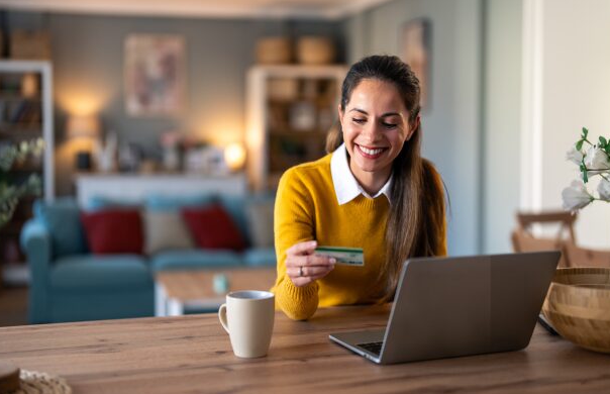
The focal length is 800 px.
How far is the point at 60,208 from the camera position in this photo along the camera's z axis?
602 centimetres

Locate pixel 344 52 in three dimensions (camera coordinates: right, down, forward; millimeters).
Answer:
(432, -1569, 8706)

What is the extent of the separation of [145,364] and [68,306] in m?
4.35

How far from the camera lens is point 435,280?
1.34 metres

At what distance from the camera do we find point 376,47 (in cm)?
787

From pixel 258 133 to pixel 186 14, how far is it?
150 centimetres

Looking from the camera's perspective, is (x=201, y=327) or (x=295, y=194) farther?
(x=295, y=194)

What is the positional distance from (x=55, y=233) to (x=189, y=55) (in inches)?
125

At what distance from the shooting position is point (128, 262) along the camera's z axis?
5763 mm

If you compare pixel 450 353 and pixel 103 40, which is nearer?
pixel 450 353

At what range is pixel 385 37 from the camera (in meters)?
7.61

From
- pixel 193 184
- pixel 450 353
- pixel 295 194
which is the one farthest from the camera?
pixel 193 184

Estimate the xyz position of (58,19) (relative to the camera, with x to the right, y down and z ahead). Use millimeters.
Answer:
(-2487, -1785, 8093)

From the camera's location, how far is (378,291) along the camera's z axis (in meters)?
2.00

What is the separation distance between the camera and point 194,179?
778cm

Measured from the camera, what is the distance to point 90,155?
7.95 meters

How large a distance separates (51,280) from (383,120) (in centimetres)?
411

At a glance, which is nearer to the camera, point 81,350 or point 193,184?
point 81,350

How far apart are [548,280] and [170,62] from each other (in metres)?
7.39

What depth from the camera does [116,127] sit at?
833 centimetres

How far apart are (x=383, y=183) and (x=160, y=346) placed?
2.68 ft

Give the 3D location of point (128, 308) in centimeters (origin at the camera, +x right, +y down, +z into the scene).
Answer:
(-123, 78, 560)

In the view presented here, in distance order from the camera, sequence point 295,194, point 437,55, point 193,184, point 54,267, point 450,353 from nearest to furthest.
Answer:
point 450,353 → point 295,194 → point 54,267 → point 437,55 → point 193,184
